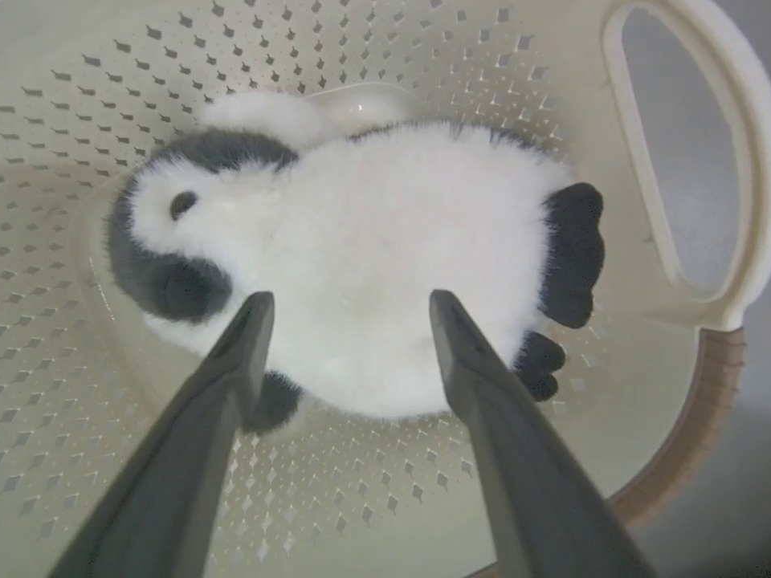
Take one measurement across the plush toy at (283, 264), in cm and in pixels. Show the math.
Actual size ≈ 20.5 cm
Opposite edges: (107, 236), (589, 314)
Size in the image = √((589 − 107)² + (314 − 236)²) = 488 px
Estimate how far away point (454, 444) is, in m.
0.193
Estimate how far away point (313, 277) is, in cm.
15.0
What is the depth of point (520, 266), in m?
0.145
